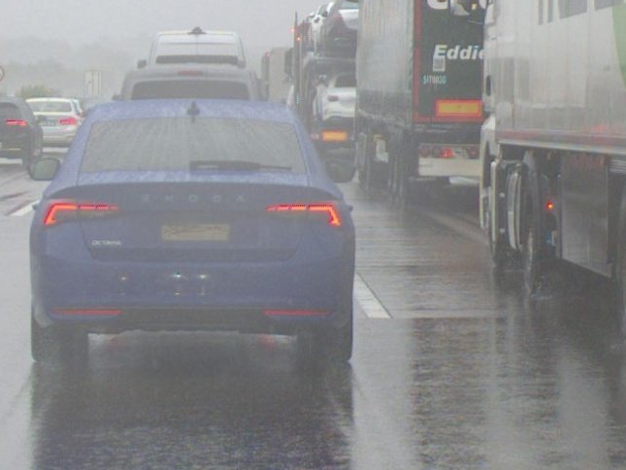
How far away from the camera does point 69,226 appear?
17.3m

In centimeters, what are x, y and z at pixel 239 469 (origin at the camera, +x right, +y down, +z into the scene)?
(-38, 119, 1708)

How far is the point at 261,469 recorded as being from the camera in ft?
55.9

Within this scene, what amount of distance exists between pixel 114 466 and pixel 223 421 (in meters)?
0.62

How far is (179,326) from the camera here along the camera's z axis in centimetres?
1711

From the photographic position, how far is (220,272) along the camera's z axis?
17049 mm

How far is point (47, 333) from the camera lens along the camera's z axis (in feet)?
55.7

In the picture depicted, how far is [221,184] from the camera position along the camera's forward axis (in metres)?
17.1

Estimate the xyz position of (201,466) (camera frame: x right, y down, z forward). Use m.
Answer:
(-0.57, 1.17, 17.02)

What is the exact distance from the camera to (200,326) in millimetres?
17066

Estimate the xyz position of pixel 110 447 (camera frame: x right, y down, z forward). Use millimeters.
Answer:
(-1041, 1080, 17067)

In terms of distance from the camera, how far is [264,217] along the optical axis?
17090mm

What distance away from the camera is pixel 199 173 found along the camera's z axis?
17.1 metres

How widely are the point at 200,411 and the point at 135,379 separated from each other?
0.37m
